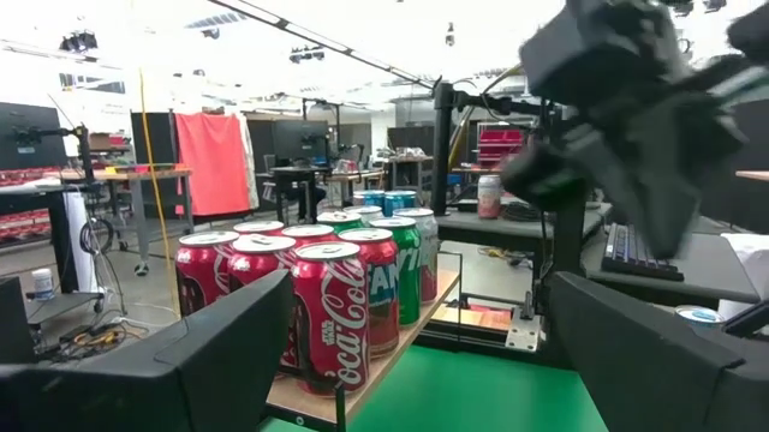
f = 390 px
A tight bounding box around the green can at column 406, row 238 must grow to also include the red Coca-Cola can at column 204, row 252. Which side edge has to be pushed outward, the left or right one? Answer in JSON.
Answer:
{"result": "left"}
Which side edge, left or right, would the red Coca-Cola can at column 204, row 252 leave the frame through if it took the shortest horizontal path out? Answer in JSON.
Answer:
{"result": "left"}
